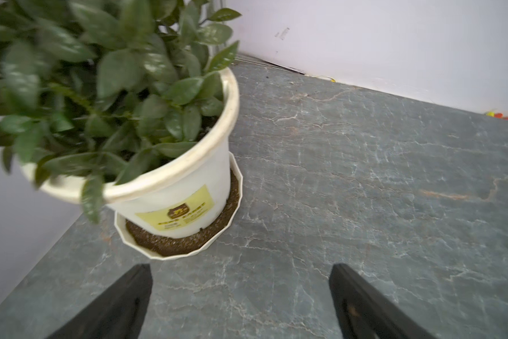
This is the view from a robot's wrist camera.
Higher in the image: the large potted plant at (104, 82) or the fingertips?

the large potted plant at (104, 82)

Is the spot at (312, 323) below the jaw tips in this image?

yes

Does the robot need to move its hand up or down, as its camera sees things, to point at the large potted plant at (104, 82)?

up

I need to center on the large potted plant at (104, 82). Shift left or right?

left

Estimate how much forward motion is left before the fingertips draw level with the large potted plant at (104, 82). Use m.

0.031 m

